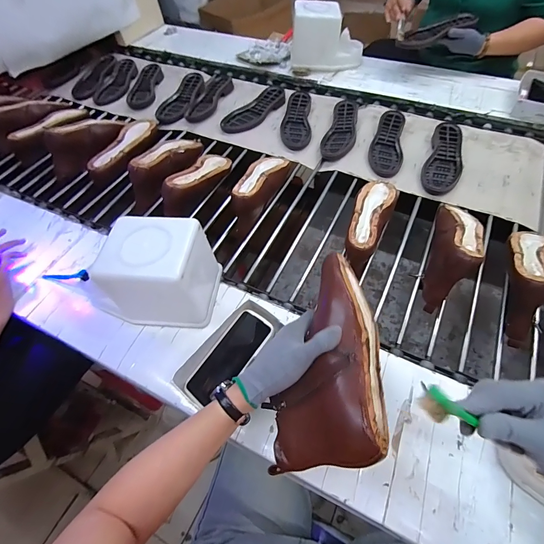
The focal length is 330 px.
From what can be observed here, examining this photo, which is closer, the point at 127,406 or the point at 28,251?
the point at 28,251

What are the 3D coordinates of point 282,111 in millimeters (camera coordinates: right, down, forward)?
(39, -527, 1049)

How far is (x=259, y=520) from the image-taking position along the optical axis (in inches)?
21.08

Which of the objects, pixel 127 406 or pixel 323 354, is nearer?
pixel 323 354

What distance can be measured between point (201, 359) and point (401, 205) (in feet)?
1.992

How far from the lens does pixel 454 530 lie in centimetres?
43.1

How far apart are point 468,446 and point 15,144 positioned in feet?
4.428

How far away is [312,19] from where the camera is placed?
993mm

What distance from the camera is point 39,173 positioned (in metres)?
1.008

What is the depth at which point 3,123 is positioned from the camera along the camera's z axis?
3.513 feet

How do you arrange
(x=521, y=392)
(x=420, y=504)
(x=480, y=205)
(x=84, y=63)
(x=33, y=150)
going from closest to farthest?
1. (x=521, y=392)
2. (x=420, y=504)
3. (x=480, y=205)
4. (x=33, y=150)
5. (x=84, y=63)

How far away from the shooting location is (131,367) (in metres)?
0.605

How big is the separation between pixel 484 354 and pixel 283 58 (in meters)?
1.188

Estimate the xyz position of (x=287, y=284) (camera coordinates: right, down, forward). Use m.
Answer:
(0.046, 0.034, 0.903)

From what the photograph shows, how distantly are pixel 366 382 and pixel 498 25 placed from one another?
136.2 cm

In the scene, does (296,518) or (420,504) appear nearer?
(420,504)

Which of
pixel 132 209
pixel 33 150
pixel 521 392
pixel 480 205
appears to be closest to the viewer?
pixel 521 392

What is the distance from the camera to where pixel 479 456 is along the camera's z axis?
0.469m

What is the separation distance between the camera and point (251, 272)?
733mm

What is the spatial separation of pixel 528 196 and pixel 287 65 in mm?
915

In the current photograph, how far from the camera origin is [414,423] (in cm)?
50.0

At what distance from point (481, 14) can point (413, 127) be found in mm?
519

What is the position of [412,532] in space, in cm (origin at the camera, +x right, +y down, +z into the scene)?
(19.0, 34.7, 43.6)
